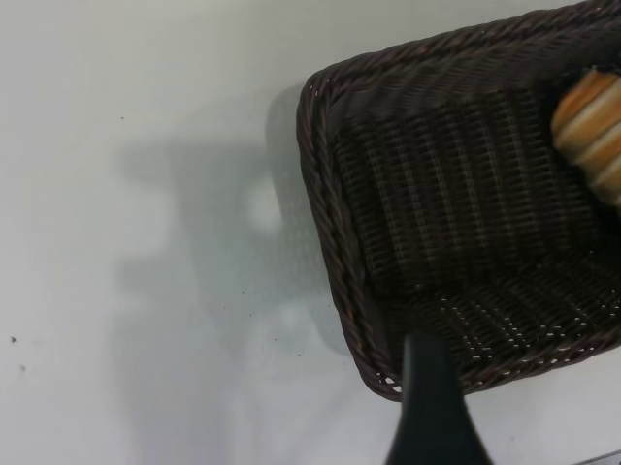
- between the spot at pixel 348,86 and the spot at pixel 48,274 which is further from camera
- The spot at pixel 48,274
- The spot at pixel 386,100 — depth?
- 408 mm
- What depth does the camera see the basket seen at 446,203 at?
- 438 mm
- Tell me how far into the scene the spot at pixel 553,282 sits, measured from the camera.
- 420 mm
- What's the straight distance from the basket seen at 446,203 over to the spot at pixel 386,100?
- 90 mm
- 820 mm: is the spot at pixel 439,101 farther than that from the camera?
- No
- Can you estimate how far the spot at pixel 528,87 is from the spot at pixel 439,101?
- 70 mm
